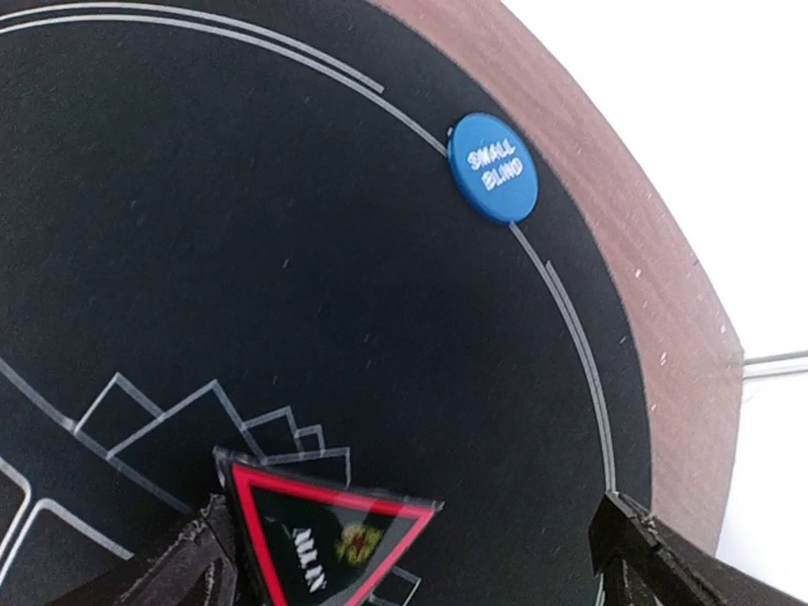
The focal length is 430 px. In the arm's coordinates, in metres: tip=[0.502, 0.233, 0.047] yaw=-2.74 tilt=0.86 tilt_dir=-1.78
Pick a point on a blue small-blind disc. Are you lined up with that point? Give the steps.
Blue small-blind disc: pixel (493, 164)
Going straight down, the gripper lands at: (380, 514)
Error right in the picture ≈ 0.053 m
Error up in the picture ≈ 0.125 m
Picture right, in the arm's axes = (cos(yaw), sin(yaw)) = (cos(-2.74), sin(-2.74)) = (-0.920, -0.391)
Picture up, in the arm's axes = (-sin(yaw), cos(yaw)) = (0.391, -0.920)
Move = error right × picture right + error up × picture up = 0.053 × (-0.920, -0.391) + 0.125 × (0.391, -0.920) = (0.000, -0.136) m
New position = tip + move = (0.502, 0.233) + (0.000, -0.136) = (0.502, 0.097) m
Length of the move = √(0.000² + (-0.136)²) = 0.136 m
Lined up (within 0.02 m)? 0.136 ≥ 0.02, so no
